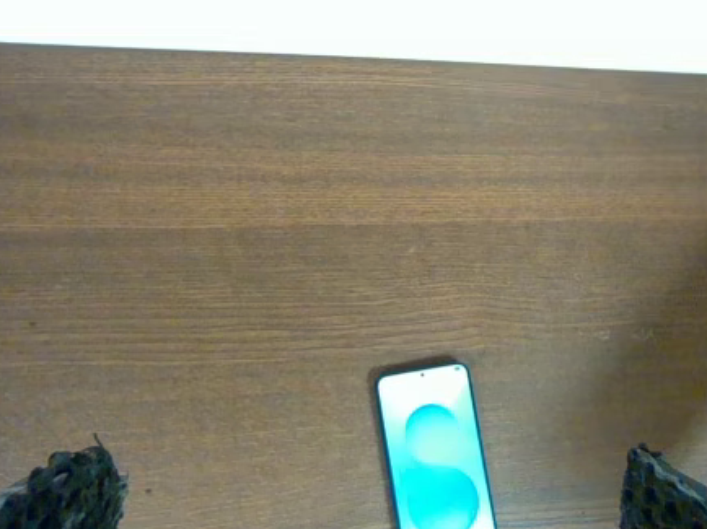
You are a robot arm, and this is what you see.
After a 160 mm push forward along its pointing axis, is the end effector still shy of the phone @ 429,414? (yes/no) Yes.
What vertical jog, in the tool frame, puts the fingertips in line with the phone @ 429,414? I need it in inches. 7.5 in down.
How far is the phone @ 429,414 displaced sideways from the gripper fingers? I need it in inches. 1.5 in to the right.
